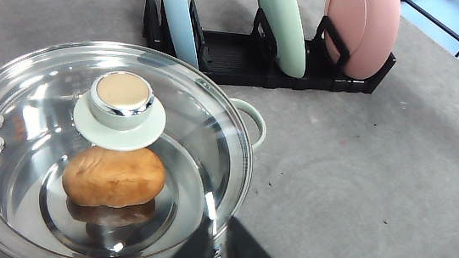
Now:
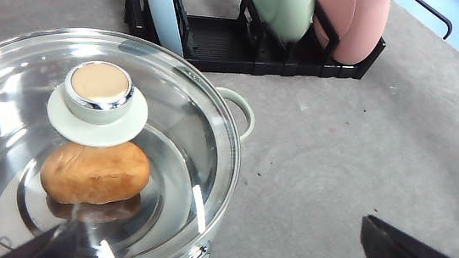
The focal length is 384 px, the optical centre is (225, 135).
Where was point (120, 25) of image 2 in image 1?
[138, 38]
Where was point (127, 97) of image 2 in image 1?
[147, 105]
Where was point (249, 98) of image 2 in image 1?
[262, 110]
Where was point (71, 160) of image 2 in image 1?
[92, 164]
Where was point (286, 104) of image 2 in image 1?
[297, 117]
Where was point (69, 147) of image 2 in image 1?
[90, 152]
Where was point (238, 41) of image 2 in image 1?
[251, 55]
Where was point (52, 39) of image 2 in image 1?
[78, 51]
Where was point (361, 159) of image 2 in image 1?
[371, 171]
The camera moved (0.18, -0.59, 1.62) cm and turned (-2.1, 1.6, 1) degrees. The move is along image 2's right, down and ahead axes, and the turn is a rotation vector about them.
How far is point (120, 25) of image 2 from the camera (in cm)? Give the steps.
Same point in image 1: (138, 38)
Lens distortion: small
Without the rotation = (138, 38) rotated by (2.1, -1.6, -1) degrees = (124, 24)
Parallax in x = 124 - 120 = 4 px, too small to triangulate
Estimated depth ≈ 61.0 cm
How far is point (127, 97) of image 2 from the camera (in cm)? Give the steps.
Same point in image 1: (147, 105)
Lens distortion: small
Without the rotation = (147, 105) rotated by (2.1, -1.6, -1) degrees = (135, 92)
Parallax in x = 135 - 127 = 8 px, too small to triangulate
Estimated depth ≈ 27.1 cm
